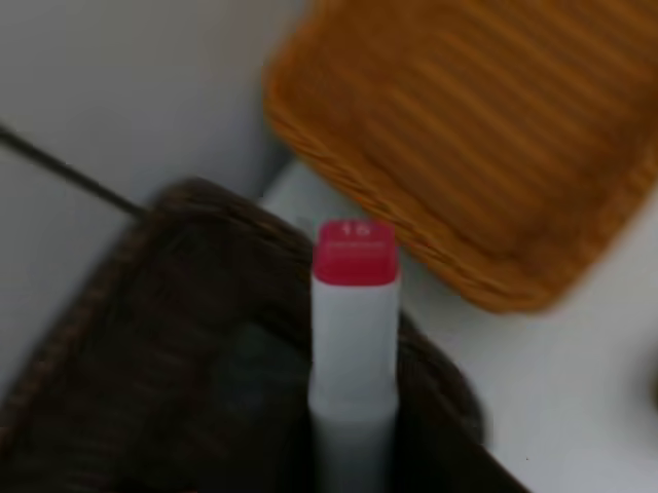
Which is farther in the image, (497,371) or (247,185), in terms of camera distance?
(247,185)

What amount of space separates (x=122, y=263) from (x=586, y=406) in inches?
11.40

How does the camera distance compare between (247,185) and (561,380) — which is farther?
(247,185)

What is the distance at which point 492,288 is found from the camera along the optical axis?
33.9cm

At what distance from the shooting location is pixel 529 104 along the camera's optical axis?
1.349 feet

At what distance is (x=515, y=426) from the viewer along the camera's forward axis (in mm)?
336

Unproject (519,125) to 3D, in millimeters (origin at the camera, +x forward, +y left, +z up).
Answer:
(409, -124, 76)

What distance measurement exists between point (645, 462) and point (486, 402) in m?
0.081

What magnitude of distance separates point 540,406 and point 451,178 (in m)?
0.151

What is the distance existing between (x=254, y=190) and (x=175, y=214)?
0.103 metres

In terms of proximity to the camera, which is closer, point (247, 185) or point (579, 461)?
point (579, 461)

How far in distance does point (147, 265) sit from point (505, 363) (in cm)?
23.1

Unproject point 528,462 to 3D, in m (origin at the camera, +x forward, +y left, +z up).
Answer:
(0.329, -0.105, -0.115)

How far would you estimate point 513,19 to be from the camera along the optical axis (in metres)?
0.429

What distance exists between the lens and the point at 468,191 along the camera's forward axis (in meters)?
0.402

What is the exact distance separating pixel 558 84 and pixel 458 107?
65 millimetres

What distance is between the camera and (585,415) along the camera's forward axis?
330 millimetres

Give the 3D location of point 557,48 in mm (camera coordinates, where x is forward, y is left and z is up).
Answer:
(418, -152, 129)

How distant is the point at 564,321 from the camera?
1.144 feet

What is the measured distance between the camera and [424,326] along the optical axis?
36.6 cm

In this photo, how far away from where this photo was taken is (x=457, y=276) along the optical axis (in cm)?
34.6
